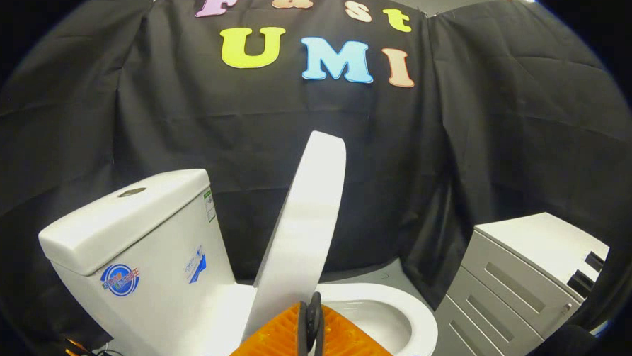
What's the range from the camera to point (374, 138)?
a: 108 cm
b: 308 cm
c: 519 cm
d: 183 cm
a: 108 cm
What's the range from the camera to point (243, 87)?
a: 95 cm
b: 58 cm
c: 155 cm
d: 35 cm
a: 95 cm
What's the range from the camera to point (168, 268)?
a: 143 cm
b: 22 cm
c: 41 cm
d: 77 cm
b: 22 cm
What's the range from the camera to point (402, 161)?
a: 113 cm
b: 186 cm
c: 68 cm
a: 113 cm
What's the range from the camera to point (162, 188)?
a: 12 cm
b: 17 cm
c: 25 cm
c: 25 cm
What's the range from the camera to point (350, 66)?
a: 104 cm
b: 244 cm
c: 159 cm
a: 104 cm
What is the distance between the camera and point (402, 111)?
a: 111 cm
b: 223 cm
a: 111 cm
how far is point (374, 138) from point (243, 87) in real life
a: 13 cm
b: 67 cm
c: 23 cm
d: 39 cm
b: 67 cm
